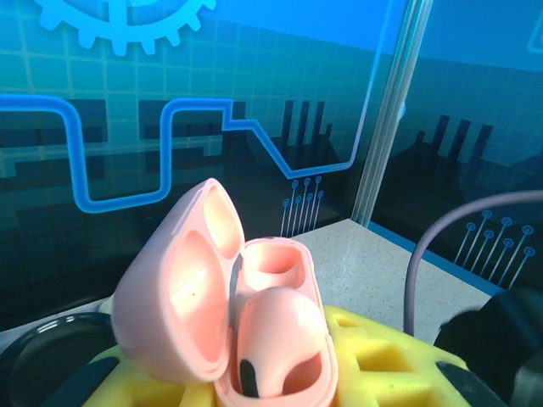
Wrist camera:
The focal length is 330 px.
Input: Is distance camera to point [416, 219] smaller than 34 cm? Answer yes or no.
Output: no
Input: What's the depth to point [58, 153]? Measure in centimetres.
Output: roughly 39.0 cm
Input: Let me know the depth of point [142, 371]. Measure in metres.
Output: roughly 0.051 m
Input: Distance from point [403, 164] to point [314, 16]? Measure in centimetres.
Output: roughly 41.3 cm
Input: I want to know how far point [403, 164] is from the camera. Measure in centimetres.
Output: roughly 80.0 cm
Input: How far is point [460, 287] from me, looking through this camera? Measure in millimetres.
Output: roughly 652 mm
